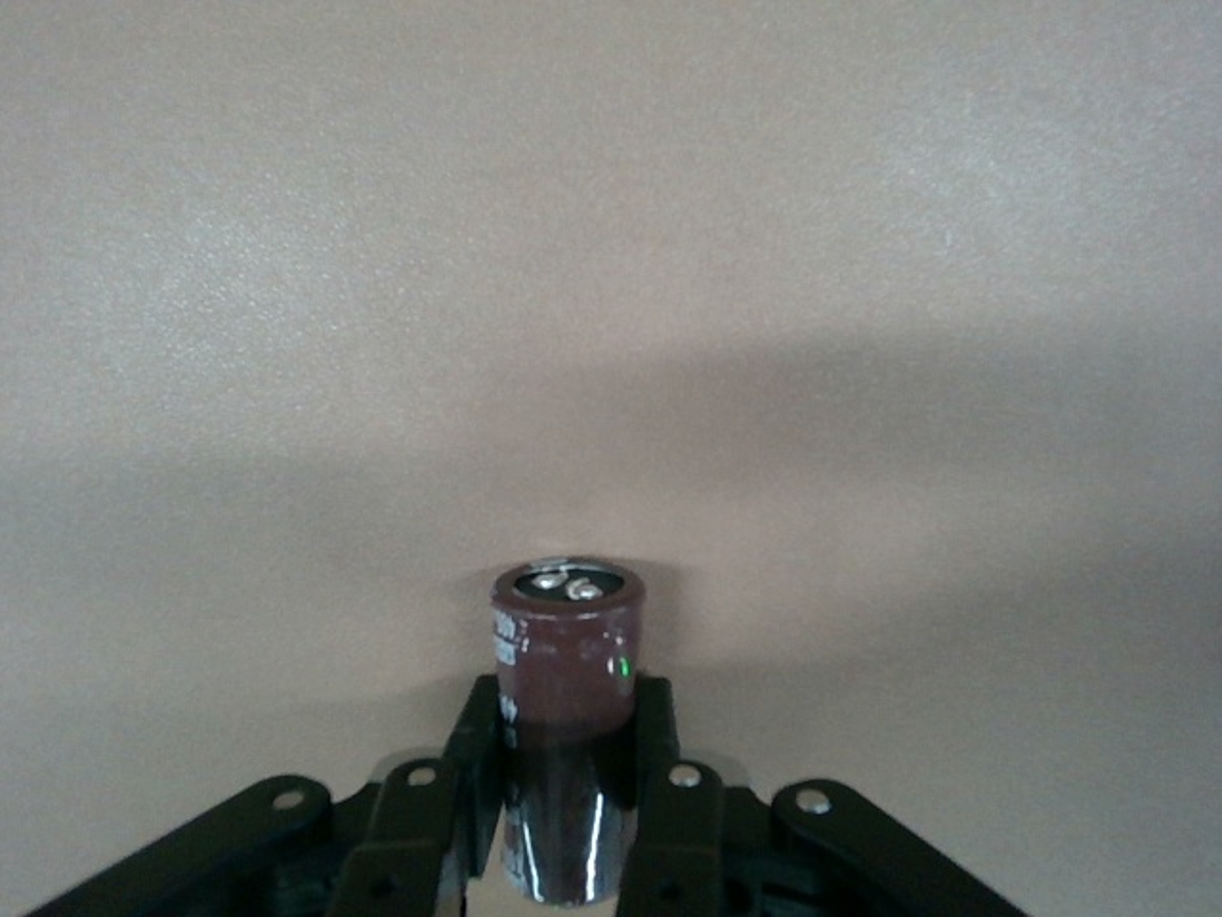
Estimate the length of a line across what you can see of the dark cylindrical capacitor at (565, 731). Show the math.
Physical span ≈ 2.4 cm
Edges: (505, 731), (631, 731)
Span in pixels = 631 - 505 = 126 px
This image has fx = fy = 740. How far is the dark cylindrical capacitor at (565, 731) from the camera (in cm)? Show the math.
Depth = focal length · physical span / span in pixels = 740 · 2.4 / 126 = 14.1 cm
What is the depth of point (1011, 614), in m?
0.162
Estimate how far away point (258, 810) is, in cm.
10.7
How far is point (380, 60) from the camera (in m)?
0.143
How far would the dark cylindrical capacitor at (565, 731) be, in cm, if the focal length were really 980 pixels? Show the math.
Depth = focal length · physical span / span in pixels = 980 · 2.4 / 126 = 18.7 cm
